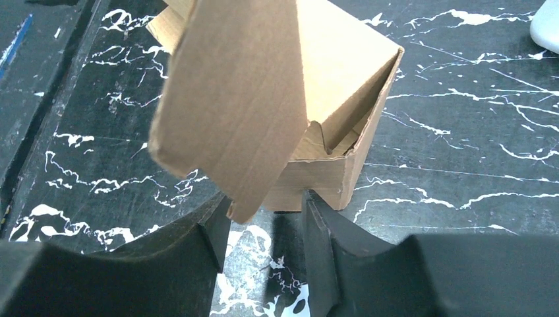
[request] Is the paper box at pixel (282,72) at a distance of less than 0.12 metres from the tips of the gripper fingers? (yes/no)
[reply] Yes.
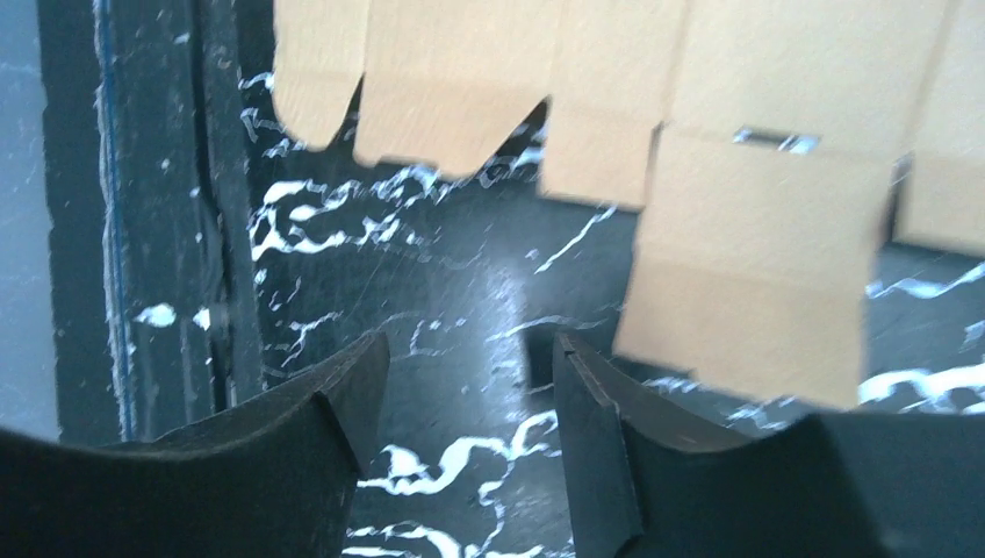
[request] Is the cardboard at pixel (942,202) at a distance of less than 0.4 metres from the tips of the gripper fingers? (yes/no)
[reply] Yes.
